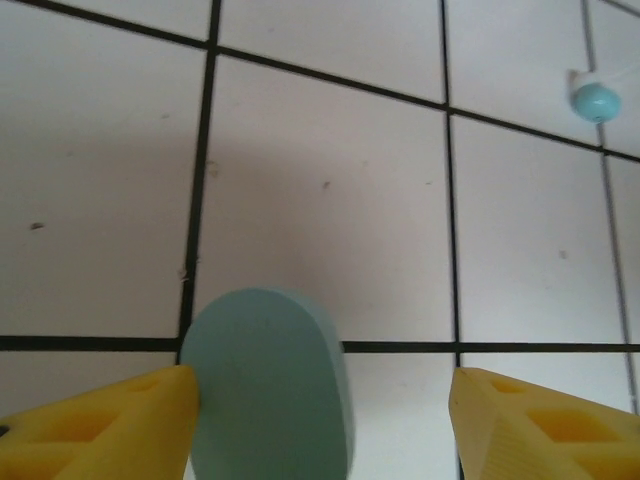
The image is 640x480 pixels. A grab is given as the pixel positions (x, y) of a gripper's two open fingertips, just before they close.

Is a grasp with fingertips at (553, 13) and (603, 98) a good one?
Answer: No

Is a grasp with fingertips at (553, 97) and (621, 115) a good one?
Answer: Yes

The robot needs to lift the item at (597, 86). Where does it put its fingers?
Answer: [[562, 63], [617, 146]]

